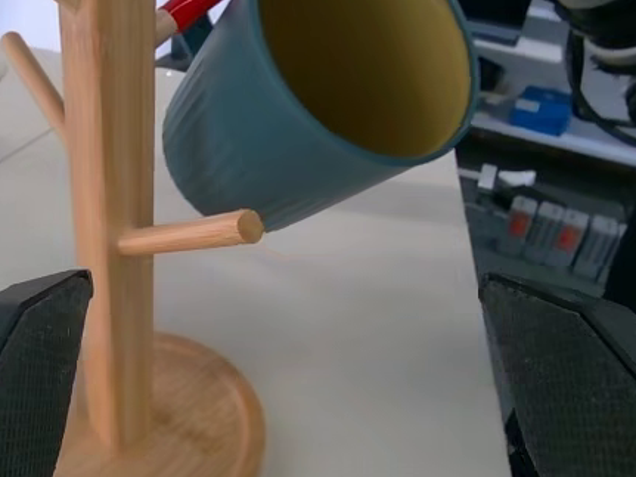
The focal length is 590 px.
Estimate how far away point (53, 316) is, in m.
0.084
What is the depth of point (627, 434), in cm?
6.5
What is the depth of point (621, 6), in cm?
30.1
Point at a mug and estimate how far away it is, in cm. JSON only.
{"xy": [276, 135], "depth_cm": 17.4}
